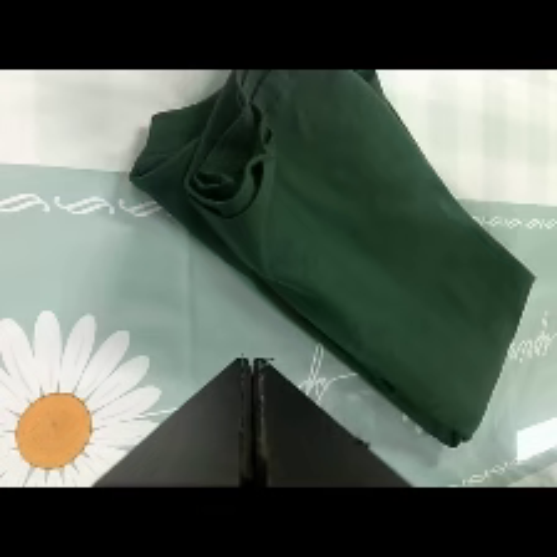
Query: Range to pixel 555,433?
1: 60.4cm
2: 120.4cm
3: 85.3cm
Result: 1
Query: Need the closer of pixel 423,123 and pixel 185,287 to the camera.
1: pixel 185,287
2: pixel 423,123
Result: 1
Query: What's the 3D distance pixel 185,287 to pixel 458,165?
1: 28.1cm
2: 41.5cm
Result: 1
